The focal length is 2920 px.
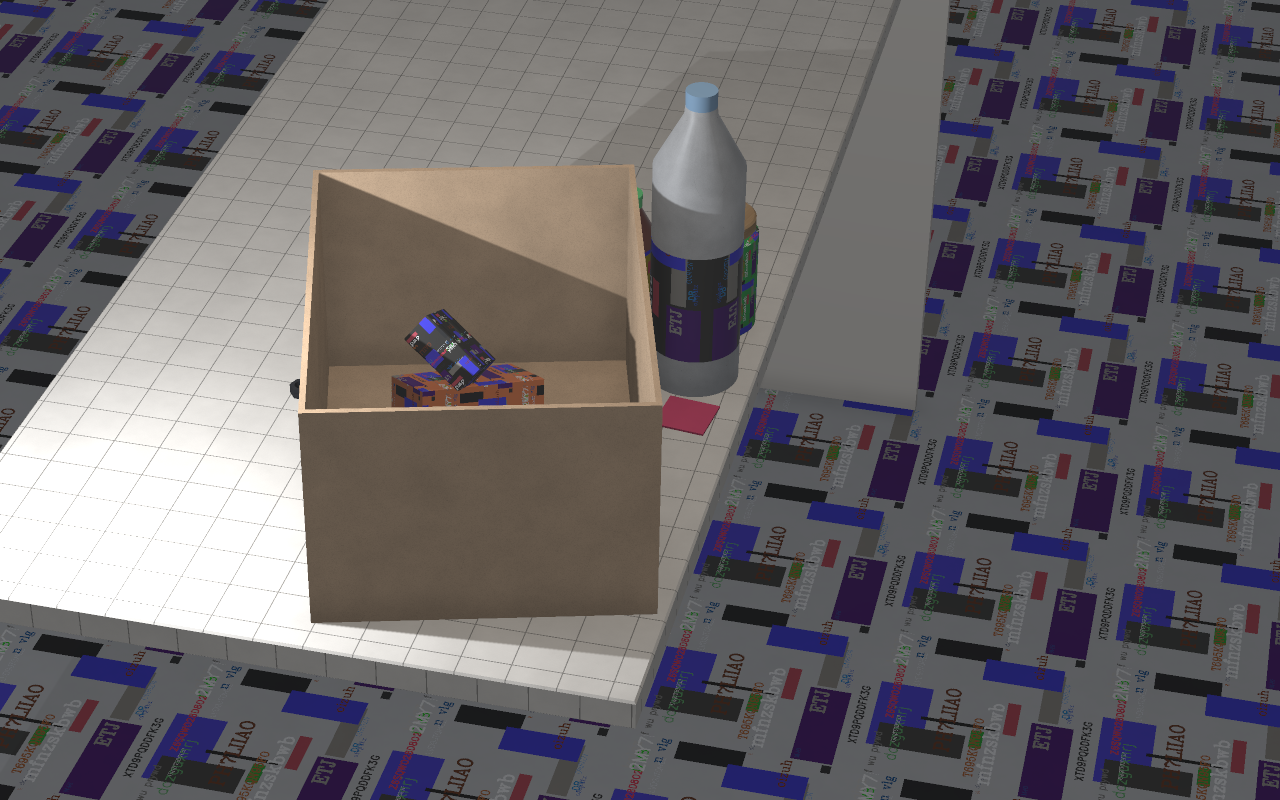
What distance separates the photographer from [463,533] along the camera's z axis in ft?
8.132

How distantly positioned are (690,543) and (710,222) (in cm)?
30.6

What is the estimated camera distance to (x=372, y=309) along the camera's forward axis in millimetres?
2813

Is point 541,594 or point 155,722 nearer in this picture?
point 541,594

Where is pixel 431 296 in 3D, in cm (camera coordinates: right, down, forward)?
(-20.0, -9.9, 280.9)

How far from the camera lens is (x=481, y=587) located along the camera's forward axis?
2.513 meters

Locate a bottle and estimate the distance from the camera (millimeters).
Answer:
(697,250), 2724 millimeters

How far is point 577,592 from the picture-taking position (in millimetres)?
2522

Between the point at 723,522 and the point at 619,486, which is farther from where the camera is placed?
the point at 723,522

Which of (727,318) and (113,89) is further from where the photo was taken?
(113,89)

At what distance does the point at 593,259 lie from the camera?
9.174ft

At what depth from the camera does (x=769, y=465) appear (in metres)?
4.335

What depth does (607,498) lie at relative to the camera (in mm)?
2467

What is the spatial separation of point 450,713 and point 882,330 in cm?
96.6

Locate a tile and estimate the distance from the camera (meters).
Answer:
[688,415], 2.789 meters

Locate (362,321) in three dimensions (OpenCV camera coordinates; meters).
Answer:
(-0.268, -0.076, 2.820)

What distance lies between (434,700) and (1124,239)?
5.319ft

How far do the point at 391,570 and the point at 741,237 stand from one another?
49.7 cm

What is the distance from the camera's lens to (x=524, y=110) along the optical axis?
10.776 ft
